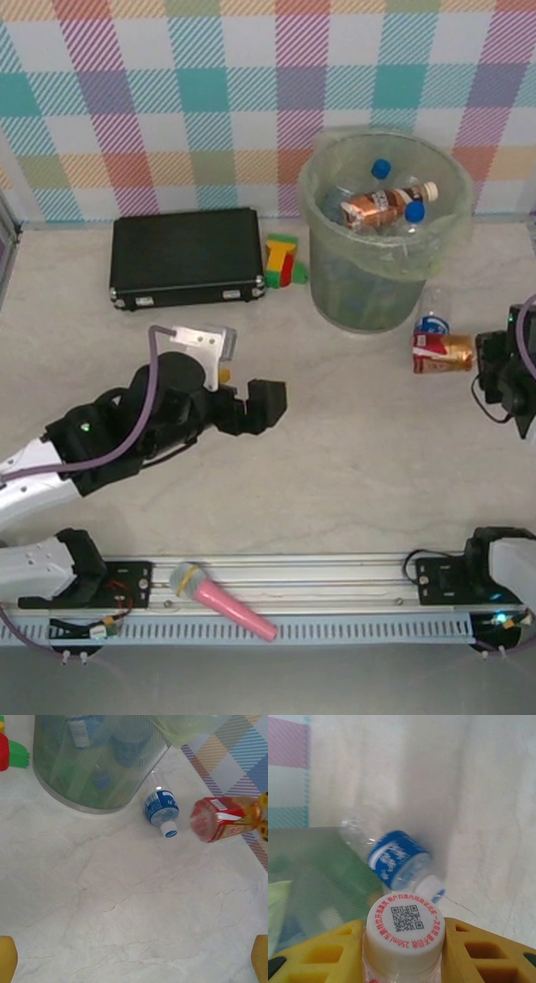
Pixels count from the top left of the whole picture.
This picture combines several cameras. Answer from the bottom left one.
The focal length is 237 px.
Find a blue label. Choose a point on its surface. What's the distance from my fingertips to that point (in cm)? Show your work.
Where the fingertips would meet: at (133, 949), depth ~ 9.3 cm
Blue label: at (159, 801), depth ~ 47.1 cm
Forward = object depth - fingertip depth = 47.1 - 9.3 = 37.8 cm
Right of the fingertips ~ 5.5 cm
Down from the fingertips ~ -15.2 cm
Straight-line distance = sqrt(forward**2 + right**2 + down**2) = sqrt(37.8**2 + 5.5**2 + (-15.2)**2) = 41.1 cm
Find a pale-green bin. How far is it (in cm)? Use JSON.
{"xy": [93, 775], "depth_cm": 36.9}
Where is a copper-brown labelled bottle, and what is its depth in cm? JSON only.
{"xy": [222, 818], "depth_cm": 32.2}
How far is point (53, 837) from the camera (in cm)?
38.9
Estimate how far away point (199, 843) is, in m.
0.548
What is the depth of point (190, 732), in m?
0.311
